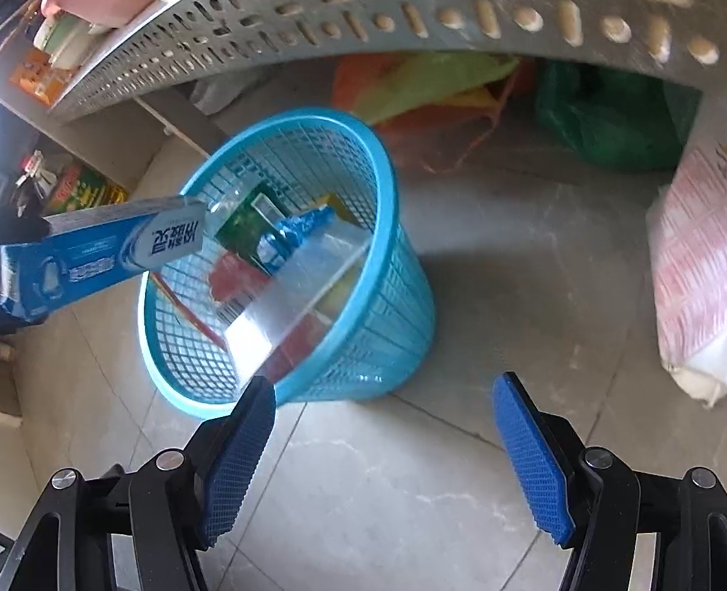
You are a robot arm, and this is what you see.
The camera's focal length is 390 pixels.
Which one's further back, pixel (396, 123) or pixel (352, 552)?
Pixel (396, 123).
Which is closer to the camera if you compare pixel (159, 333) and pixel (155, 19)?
Pixel (155, 19).
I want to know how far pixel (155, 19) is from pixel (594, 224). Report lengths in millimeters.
Around 432 mm.
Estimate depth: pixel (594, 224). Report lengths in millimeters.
Around 360 mm.
